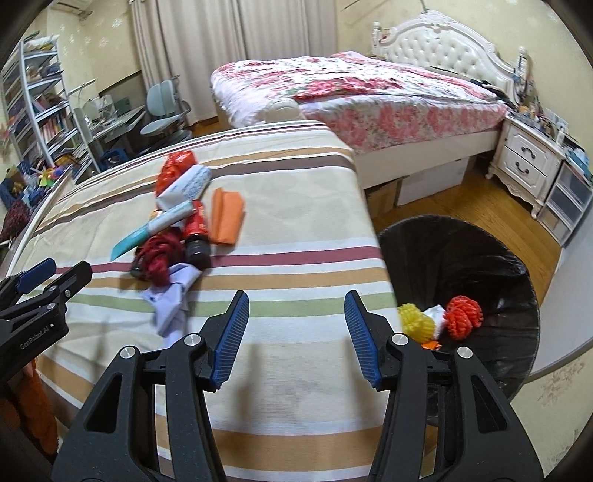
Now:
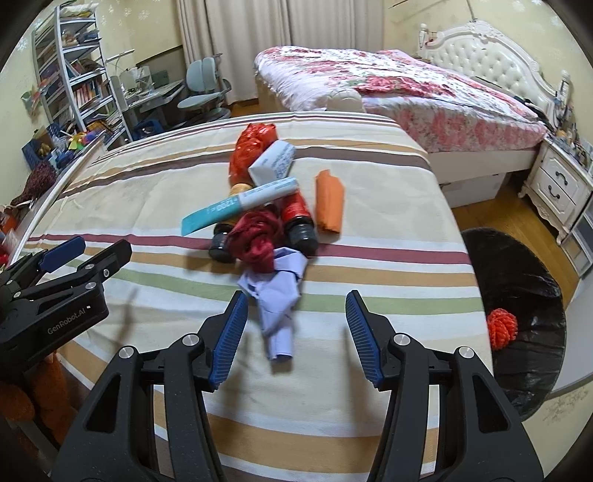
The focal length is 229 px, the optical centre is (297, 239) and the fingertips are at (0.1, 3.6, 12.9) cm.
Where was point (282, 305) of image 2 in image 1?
[168, 312]
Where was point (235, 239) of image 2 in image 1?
[143, 260]
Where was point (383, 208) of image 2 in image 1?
[284, 214]
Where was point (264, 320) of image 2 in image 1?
[158, 325]
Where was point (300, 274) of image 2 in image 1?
[186, 284]
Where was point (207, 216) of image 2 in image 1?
[127, 243]
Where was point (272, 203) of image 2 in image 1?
[176, 225]
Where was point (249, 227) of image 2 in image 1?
[149, 249]
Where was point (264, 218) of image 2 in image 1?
[164, 239]
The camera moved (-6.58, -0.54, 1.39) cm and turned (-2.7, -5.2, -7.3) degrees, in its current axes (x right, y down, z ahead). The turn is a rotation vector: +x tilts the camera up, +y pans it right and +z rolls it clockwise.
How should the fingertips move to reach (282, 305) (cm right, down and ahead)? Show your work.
In image 1: (168, 312)
Lens distortion: too large to triangulate
Estimated depth ≈ 11.8 cm
Right of the camera = (x - centre x) · depth / focal length = (282 - 297) · 11.8 / 229 = -0.8 cm
Down from the camera = (y - centre y) · depth / focal length = (305 - 239) · 11.8 / 229 = 3.4 cm
Offset = (right, down, depth) - fingertips = (-0.8, 3.4, 11.8) - (0.1, 3.6, 12.9) = (-0.9, -0.2, -1.1) cm
Between the fingers? yes
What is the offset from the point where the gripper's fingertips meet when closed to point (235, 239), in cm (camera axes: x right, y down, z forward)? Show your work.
In image 1: (143, 260)
Lens distortion: too large to triangulate
Estimated depth ≈ 14.3 cm
Right of the camera = (x - centre x) · depth / focal length = (235 - 297) · 14.3 / 229 = -3.9 cm
Down from the camera = (y - centre y) · depth / focal length = (239 - 239) · 14.3 / 229 = 0.0 cm
Offset = (right, down, depth) - fingertips = (-3.9, 0.0, 14.3) - (0.1, 3.6, 12.9) = (-4.0, -3.6, 1.4) cm
Between the fingers? no
